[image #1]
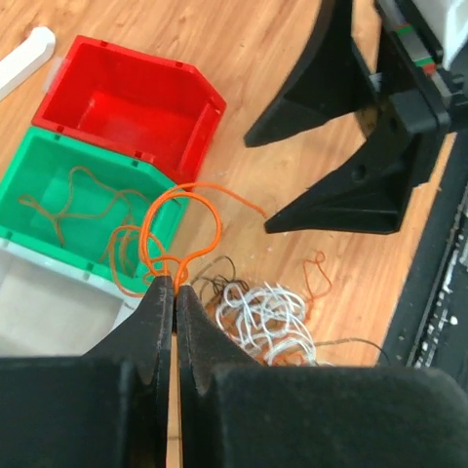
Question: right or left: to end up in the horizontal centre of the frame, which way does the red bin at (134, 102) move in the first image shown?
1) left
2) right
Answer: 2

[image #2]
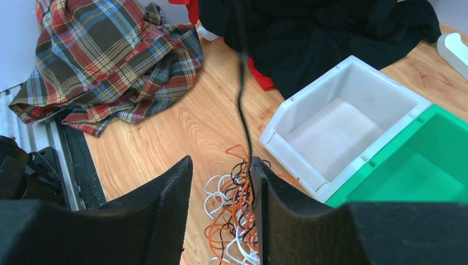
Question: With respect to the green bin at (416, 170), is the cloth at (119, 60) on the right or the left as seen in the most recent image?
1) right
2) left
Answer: 2

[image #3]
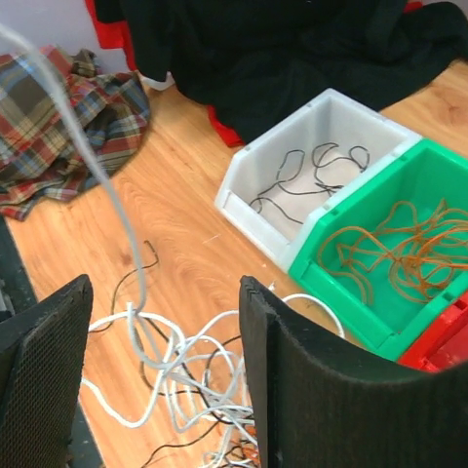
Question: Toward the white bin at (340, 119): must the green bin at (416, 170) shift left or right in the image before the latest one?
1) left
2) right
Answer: 1

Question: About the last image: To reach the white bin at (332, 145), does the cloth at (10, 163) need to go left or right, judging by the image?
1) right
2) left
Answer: 1

